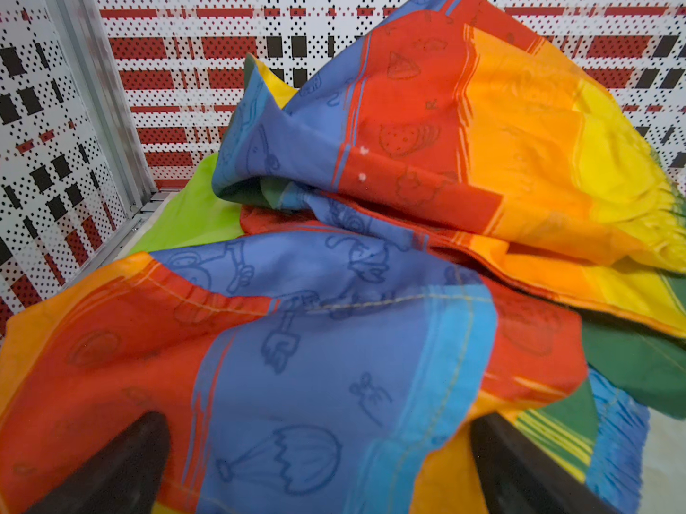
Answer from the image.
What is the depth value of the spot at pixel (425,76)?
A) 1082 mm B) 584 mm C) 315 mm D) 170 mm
D) 170 mm
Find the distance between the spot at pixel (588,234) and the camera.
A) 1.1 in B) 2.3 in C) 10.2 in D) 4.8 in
D) 4.8 in
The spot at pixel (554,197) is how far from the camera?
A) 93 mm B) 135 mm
B) 135 mm
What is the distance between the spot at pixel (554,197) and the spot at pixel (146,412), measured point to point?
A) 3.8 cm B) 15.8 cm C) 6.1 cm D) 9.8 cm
B) 15.8 cm
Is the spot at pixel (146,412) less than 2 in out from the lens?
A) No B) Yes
A) No
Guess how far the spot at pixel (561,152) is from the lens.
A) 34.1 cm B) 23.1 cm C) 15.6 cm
C) 15.6 cm
